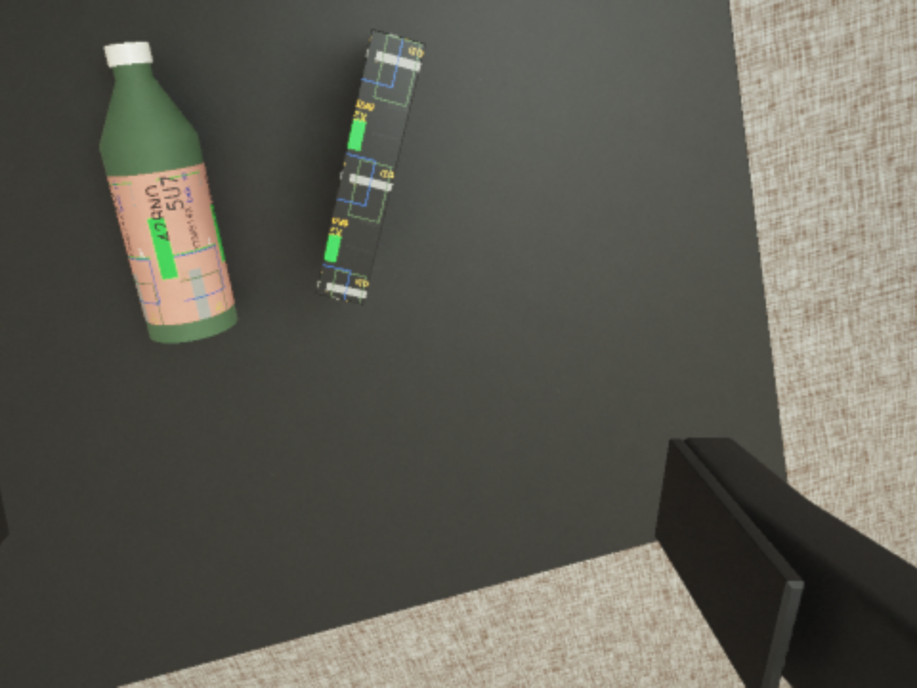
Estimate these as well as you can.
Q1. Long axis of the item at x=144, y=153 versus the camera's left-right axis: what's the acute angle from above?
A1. 85°

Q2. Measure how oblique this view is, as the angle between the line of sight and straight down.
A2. 22°

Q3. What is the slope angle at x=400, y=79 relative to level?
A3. 0°

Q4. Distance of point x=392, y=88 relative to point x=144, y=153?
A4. 187 mm

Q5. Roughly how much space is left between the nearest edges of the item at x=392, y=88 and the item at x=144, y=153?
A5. 81 mm

